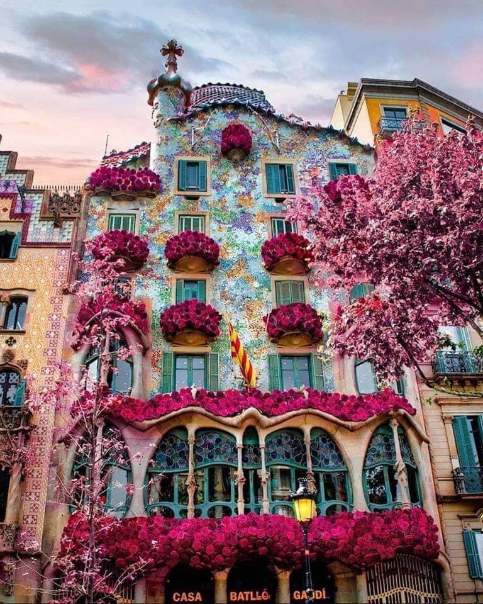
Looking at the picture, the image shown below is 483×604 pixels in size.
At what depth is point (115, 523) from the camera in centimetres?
1897

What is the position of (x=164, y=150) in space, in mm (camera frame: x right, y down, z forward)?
(-3519, -6909, 29188)

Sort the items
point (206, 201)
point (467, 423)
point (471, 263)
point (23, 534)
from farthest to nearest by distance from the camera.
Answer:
point (206, 201) > point (467, 423) > point (23, 534) > point (471, 263)

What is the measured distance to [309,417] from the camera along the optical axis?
2197cm

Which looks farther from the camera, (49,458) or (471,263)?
(49,458)

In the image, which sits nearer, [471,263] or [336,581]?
[471,263]

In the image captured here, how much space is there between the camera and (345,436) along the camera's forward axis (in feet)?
72.2

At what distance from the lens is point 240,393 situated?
72.6 feet

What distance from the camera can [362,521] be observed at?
64.4 feet

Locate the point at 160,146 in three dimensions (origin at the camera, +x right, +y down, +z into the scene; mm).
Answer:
(-3709, -7144, 29328)

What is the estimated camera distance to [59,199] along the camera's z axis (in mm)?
27188

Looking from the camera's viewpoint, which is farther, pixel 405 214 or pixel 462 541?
pixel 462 541

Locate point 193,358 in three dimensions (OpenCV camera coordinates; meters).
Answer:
(-1.83, 2.15, 24.36)

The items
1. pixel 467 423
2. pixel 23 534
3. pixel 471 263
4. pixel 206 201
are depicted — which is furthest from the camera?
pixel 206 201

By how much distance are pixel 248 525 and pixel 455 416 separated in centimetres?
941

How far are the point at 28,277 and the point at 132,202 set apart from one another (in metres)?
5.57

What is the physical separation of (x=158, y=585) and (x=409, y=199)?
1376cm

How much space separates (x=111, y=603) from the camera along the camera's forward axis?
19.8 meters

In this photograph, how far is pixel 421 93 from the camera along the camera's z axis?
31844mm

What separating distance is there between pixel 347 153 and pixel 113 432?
1693 cm

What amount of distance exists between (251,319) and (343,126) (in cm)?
1558

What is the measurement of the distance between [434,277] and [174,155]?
1563 centimetres

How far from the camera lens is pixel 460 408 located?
78.8ft
